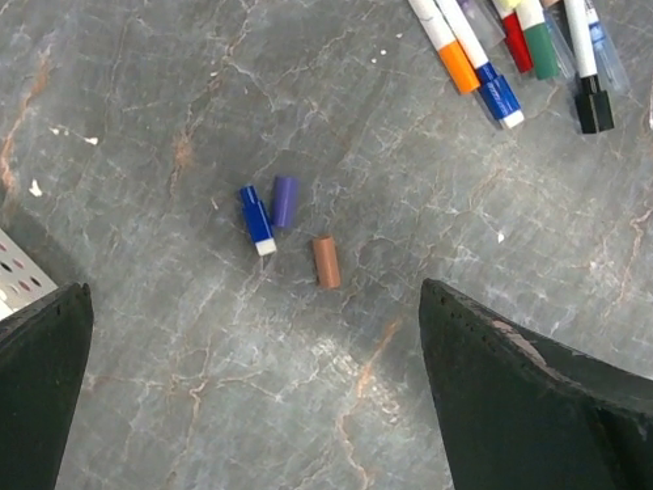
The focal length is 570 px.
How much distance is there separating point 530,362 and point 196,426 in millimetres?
303

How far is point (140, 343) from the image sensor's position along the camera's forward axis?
0.349 metres

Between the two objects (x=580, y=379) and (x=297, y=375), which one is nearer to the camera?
(x=580, y=379)

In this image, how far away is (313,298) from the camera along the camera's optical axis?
353mm

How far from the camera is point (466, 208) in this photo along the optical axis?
0.354m

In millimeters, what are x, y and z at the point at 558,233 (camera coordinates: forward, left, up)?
(359, -138, 7)

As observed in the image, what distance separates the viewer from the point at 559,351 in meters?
0.101

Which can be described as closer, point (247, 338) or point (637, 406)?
point (637, 406)

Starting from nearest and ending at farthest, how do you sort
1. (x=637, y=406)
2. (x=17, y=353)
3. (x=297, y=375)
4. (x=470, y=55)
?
(x=637, y=406)
(x=17, y=353)
(x=470, y=55)
(x=297, y=375)

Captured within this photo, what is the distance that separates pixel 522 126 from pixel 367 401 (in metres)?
0.193

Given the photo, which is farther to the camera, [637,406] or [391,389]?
[391,389]

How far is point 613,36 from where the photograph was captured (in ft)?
1.143

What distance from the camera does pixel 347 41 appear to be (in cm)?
33.7

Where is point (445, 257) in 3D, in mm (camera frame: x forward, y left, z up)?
(356, -71, -7)

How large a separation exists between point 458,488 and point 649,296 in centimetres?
29.3

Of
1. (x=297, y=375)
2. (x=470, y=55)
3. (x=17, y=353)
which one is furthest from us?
(x=297, y=375)

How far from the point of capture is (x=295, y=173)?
13.54 inches

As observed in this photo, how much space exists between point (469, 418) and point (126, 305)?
27.5 centimetres

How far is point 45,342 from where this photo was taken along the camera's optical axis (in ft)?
0.362

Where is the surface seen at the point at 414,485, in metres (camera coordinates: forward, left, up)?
(0.371, -0.054, -0.152)

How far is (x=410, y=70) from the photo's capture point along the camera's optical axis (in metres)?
0.342

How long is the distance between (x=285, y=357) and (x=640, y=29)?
0.287 meters

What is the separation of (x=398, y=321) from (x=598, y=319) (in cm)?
12.2
